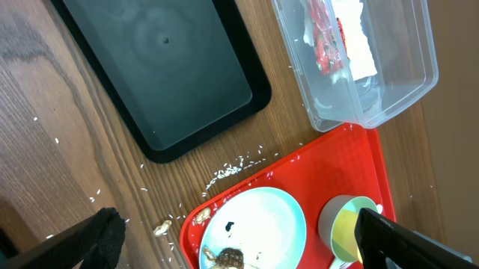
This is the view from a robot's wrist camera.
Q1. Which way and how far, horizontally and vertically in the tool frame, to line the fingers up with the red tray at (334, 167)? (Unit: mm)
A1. Move 177 mm right and 181 mm down.

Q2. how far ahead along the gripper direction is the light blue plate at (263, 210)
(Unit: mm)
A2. Looks like 224 mm.

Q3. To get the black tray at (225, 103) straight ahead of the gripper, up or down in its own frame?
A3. It's down.

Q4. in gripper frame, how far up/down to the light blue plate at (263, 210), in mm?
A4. Move the gripper 206 mm down.

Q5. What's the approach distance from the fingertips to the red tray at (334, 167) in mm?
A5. 307 mm more.

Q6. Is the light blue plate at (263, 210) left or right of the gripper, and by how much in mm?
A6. That's 39 mm right.

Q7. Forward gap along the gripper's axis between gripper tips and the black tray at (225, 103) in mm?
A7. Looks like 267 mm.

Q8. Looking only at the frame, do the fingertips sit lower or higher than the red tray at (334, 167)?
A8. The fingertips are lower in the frame.

